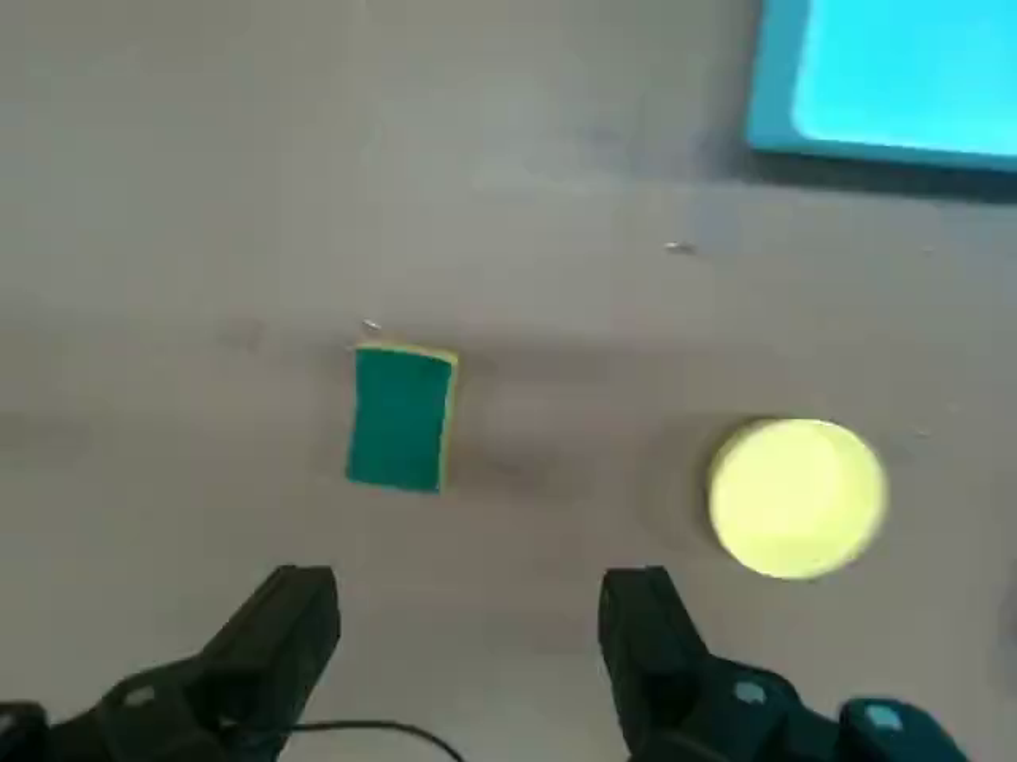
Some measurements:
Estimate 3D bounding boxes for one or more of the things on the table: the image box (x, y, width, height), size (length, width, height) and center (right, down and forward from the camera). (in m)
yellow round lid: [709, 419, 178, 160], [0.121, 0.110, 0.042], [0.206, 0.083, 0.448] m

